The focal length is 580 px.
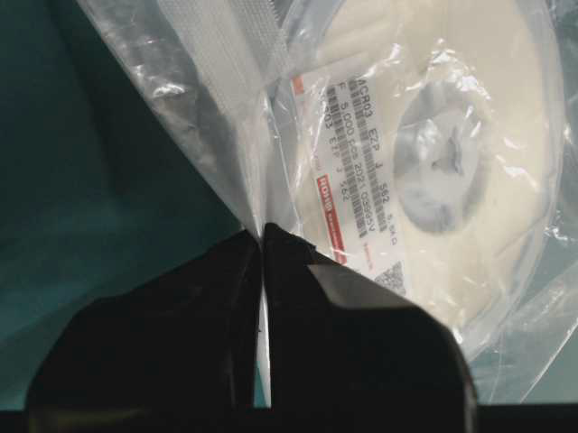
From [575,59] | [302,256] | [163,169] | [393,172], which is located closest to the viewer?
[302,256]

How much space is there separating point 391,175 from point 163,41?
3.41 inches

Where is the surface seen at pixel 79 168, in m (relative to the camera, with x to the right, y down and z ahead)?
(-0.045, -0.010, 0.129)

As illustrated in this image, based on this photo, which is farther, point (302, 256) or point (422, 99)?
point (422, 99)

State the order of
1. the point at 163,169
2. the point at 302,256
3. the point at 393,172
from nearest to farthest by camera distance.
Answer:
the point at 302,256, the point at 163,169, the point at 393,172

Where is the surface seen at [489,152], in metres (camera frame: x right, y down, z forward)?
(0.085, -0.024, 0.229)

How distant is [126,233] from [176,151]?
1.30 inches

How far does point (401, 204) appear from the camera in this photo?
19.9 centimetres

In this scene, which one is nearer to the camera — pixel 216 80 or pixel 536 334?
pixel 216 80

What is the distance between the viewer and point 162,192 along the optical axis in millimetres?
143

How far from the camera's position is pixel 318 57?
0.584ft

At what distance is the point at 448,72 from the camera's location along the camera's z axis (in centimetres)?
20.7

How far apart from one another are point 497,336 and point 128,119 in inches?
7.54

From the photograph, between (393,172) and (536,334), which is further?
(536,334)

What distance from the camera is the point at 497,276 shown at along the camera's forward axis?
245 mm

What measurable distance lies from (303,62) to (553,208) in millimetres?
154

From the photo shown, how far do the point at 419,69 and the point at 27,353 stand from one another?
14.9cm

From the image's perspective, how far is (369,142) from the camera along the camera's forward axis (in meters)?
0.188

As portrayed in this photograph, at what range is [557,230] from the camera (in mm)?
271

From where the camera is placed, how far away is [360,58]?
0.605 ft

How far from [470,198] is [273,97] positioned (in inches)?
3.84

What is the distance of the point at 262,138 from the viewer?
17.0 centimetres

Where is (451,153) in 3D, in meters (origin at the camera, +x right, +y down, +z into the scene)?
(0.064, -0.022, 0.213)
